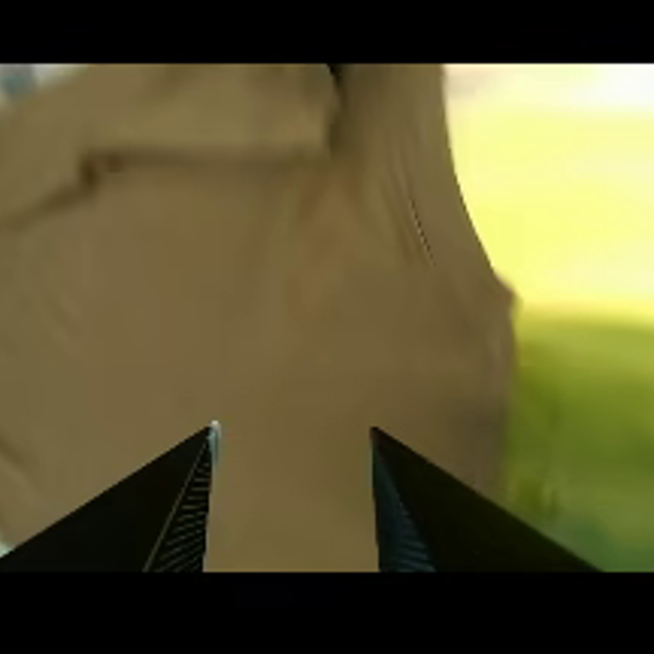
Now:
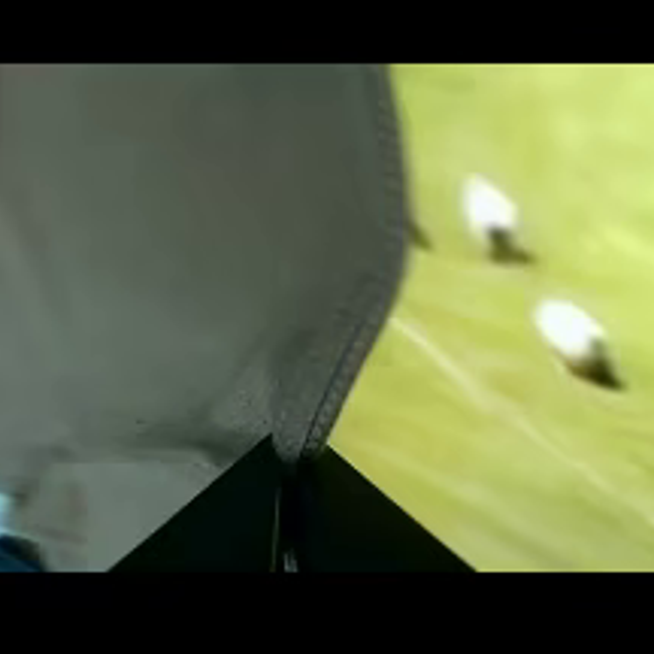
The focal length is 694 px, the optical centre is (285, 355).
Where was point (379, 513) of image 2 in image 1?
on the gripper
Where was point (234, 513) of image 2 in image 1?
on the gripper
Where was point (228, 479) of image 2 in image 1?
on the gripper
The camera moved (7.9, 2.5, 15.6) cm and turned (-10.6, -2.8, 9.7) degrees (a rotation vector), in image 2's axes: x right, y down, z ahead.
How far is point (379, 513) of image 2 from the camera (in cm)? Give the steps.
Same point in image 1: it moves with the camera, so can't triangulate
Depth ≈ 14.1 cm
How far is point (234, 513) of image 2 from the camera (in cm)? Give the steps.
Same point in image 1: it moves with the camera, so can't triangulate
Depth ≈ 14.0 cm
